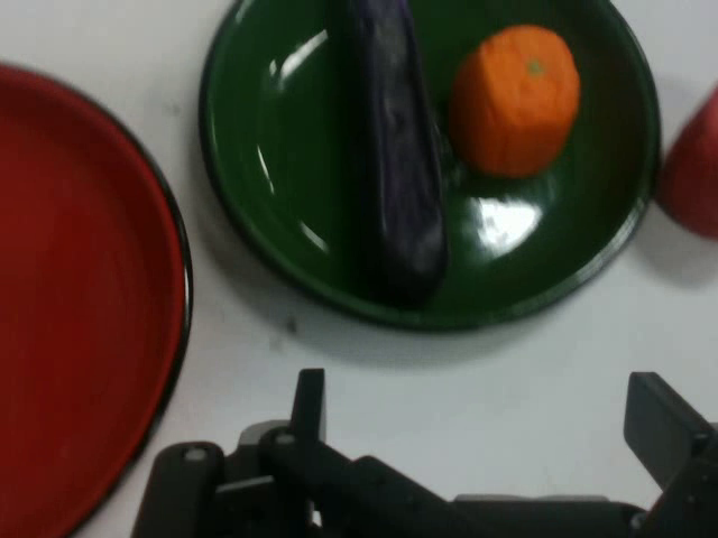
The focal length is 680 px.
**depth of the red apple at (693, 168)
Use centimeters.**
31.9 centimeters.

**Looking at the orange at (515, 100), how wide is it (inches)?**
2.5 inches.

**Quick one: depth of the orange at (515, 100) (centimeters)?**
31.1 centimeters.

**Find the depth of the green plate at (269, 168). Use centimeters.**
34.3 centimeters.

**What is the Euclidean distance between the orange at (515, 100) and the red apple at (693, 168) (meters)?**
0.090 meters.

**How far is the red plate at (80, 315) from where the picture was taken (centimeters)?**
32.2 centimeters.

